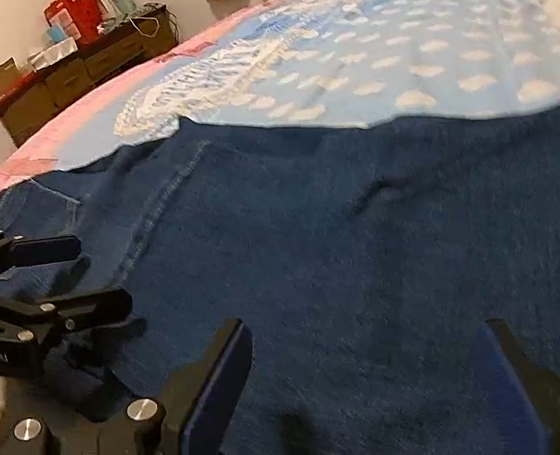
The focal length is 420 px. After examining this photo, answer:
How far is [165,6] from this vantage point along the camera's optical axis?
2.465 m

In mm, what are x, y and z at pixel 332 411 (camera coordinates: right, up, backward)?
(15, -58, -124)

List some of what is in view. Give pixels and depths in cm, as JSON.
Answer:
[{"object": "pants", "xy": [425, 266], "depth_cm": 14.9}, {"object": "small wrinkle", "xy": [377, 190], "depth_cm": 19.0}]

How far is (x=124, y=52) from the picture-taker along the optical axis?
2.249 meters

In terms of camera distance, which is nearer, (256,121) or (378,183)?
(378,183)

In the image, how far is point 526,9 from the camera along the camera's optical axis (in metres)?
0.400

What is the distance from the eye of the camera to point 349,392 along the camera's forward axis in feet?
0.414

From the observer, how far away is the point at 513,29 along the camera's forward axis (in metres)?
0.351

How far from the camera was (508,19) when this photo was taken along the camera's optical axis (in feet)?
1.261

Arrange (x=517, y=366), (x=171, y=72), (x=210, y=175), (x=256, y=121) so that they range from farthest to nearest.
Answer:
(x=171, y=72)
(x=256, y=121)
(x=210, y=175)
(x=517, y=366)

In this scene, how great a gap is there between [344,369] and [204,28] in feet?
9.170

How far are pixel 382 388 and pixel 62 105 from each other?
87.01 inches

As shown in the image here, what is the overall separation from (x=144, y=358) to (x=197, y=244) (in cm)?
6.9

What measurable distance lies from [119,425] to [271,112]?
13.42 inches

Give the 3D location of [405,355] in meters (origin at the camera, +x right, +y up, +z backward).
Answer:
(0.039, -0.042, -0.127)

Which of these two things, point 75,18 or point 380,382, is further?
point 75,18

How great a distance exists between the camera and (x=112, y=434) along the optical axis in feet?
0.227

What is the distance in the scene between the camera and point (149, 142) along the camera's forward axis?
36.7 cm
